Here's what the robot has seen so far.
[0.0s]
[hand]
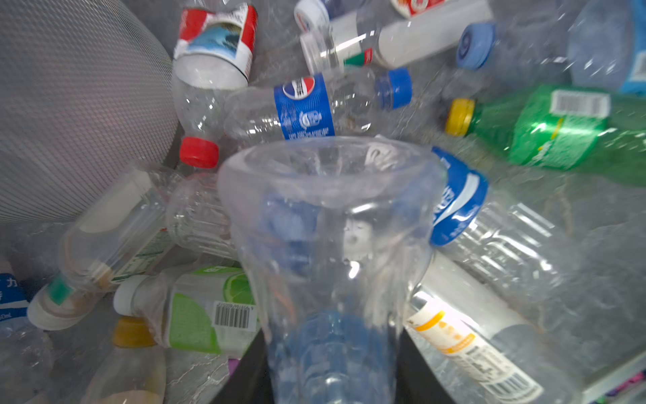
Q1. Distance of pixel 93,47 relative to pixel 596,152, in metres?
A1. 0.362

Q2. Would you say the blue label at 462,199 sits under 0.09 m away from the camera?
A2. no

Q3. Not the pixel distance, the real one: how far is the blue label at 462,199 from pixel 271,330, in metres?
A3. 0.142

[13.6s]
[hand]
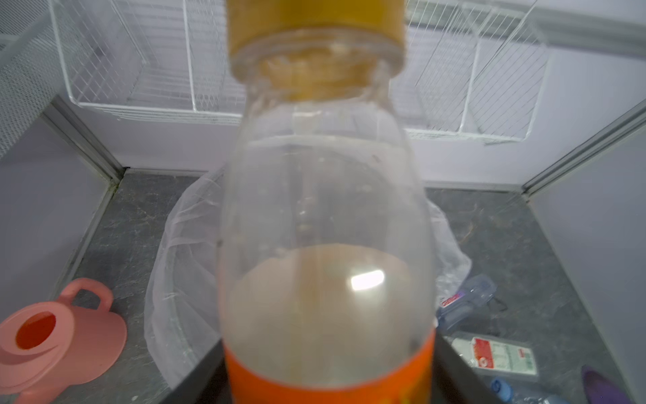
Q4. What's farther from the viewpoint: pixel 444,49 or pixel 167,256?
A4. pixel 444,49

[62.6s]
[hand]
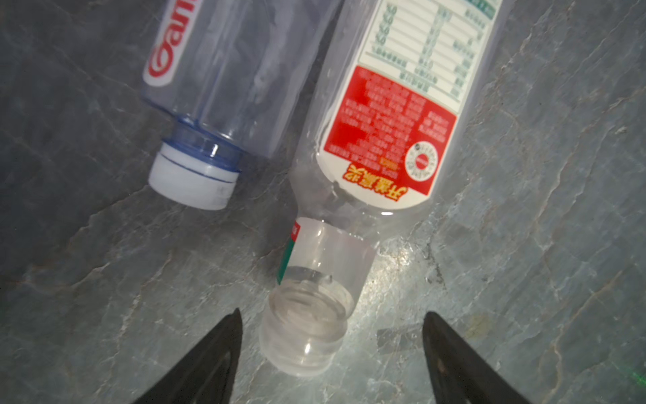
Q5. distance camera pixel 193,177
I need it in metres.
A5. 0.090

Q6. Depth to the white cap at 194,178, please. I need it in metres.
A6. 0.091

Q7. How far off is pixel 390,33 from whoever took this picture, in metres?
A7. 0.072

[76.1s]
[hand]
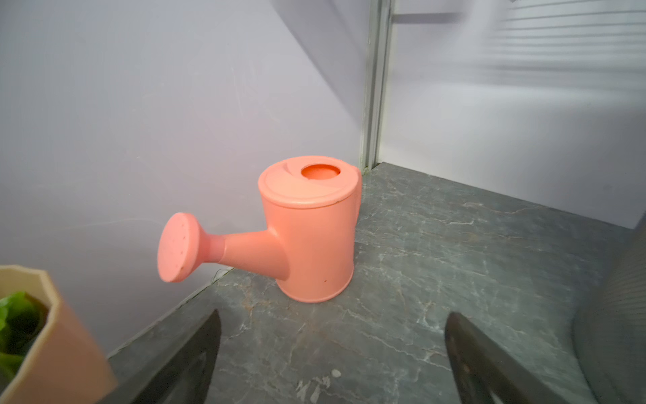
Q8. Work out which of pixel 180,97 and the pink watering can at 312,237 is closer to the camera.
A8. pink watering can at 312,237

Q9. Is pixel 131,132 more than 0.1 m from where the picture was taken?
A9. yes

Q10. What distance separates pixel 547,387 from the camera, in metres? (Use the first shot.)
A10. 0.143

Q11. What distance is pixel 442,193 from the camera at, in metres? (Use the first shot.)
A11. 0.154

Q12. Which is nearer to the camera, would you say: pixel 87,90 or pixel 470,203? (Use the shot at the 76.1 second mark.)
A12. pixel 87,90

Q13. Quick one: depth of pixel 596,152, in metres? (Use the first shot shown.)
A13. 0.161

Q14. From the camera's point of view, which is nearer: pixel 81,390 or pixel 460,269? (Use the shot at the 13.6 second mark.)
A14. pixel 460,269

